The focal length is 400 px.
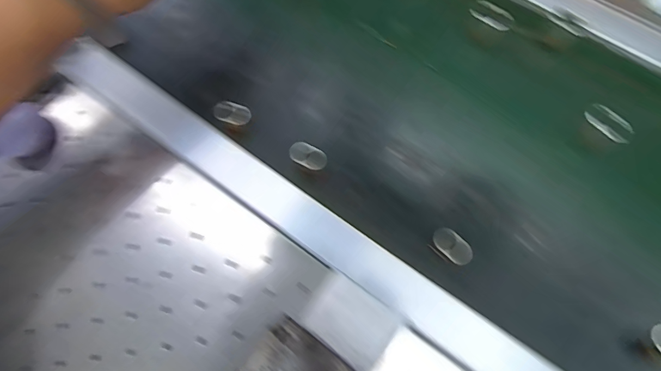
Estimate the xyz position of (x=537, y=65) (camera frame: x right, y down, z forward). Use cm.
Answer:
(23.1, -13.4, 44.1)

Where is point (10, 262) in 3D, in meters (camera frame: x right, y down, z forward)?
(-0.279, 0.067, 0.346)

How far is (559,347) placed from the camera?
39.7 cm

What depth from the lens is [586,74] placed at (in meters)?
0.43

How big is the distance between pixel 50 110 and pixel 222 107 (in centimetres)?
19.4

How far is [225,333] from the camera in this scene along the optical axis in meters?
0.31

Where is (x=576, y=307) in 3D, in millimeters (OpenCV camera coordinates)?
(251, 124, 403)

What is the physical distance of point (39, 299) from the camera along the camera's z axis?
1.090 feet

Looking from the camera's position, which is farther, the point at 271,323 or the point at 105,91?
the point at 105,91

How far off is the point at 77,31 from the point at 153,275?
0.20 meters

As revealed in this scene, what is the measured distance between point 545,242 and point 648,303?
0.10m

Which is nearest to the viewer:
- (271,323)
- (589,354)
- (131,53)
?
(271,323)

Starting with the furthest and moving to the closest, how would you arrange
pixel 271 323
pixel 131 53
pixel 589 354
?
pixel 131 53 > pixel 589 354 > pixel 271 323

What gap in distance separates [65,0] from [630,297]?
21.01 inches

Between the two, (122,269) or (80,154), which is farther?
(80,154)

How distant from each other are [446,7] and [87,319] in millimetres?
455

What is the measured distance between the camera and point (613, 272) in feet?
1.29

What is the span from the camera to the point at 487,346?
1.422 feet

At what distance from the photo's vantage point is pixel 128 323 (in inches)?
12.66

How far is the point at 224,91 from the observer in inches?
18.32

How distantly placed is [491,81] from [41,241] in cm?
49.0

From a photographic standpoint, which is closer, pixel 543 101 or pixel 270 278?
pixel 270 278

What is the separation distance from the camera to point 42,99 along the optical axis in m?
0.40
